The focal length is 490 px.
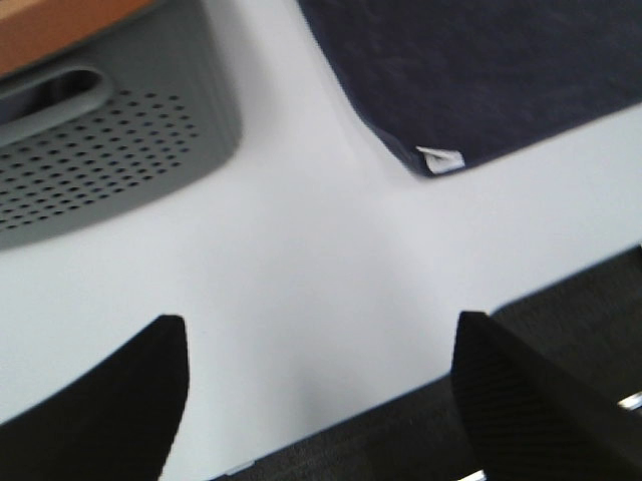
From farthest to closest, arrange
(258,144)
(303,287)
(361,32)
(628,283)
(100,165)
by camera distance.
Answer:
(628,283) → (361,32) → (258,144) → (303,287) → (100,165)

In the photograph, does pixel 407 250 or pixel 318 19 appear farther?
pixel 318 19

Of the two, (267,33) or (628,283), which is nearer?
(267,33)

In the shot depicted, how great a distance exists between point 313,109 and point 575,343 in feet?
3.356

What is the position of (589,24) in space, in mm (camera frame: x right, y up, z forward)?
(227, 163, 420)

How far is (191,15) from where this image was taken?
0.829ft

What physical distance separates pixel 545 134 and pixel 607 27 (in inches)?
4.83

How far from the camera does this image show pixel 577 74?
402 mm

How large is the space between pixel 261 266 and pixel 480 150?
0.187 m

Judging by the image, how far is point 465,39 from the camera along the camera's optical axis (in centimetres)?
41.8

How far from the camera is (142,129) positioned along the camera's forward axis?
29.3cm

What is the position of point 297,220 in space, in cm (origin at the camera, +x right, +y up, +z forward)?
(-1.6, -0.2, 36.5)

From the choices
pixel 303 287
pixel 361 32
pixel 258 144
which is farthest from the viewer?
pixel 361 32

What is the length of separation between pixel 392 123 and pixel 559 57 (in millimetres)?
151

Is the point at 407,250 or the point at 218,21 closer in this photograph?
the point at 407,250

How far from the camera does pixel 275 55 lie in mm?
421

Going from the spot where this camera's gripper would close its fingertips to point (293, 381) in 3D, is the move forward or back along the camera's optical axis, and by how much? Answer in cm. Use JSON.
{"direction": "forward", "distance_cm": 20.3}

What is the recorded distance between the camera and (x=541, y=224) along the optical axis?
0.358m

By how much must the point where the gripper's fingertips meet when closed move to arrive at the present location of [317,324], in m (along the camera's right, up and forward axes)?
(-0.001, -0.040, 0.216)

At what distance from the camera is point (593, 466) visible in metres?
0.066

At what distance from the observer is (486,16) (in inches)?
16.77

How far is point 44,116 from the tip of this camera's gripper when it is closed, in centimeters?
20.2

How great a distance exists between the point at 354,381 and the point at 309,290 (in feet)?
0.221

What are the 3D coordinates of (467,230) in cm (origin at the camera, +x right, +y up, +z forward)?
(10.7, -0.9, 35.8)

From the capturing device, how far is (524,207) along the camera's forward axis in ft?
1.190

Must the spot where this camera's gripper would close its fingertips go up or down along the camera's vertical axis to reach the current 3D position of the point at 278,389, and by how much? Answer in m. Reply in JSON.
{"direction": "down", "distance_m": 0.079}

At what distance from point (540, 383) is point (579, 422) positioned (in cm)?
1.2
